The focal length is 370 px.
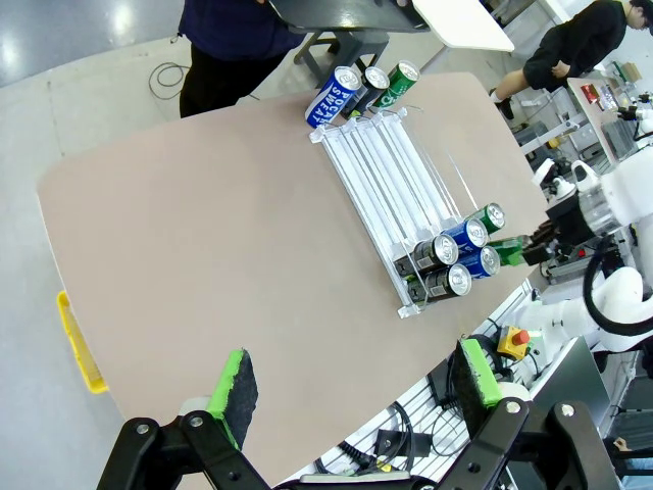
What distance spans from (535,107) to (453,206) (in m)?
2.94

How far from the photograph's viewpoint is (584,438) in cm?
7.5

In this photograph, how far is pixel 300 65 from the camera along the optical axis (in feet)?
6.20

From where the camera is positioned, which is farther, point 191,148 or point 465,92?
point 465,92

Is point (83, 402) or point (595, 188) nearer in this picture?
point (595, 188)

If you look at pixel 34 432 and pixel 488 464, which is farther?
pixel 34 432

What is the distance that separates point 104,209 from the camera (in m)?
0.48

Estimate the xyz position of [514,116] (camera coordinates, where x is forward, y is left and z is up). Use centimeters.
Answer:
(278.2, -163.5, 115.2)

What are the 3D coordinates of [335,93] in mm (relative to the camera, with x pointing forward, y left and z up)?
(592, -15, 266)

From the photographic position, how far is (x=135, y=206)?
50.5 centimetres

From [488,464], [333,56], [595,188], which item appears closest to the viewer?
[488,464]

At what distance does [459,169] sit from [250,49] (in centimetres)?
56.0

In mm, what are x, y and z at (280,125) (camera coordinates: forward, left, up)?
(650, 84, 229)

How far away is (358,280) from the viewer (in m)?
0.64

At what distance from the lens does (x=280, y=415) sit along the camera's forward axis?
1.701 ft

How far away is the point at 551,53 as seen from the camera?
68.04 inches

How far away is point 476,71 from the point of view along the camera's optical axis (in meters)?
2.74

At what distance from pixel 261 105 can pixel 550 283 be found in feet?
8.38

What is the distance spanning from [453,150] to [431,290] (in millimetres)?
423

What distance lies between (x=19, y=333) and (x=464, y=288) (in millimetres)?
1442

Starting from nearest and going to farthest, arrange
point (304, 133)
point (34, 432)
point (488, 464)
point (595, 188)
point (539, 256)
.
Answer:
1. point (488, 464)
2. point (595, 188)
3. point (539, 256)
4. point (304, 133)
5. point (34, 432)

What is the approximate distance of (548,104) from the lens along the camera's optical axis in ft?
9.09

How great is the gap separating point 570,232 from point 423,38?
2669 millimetres
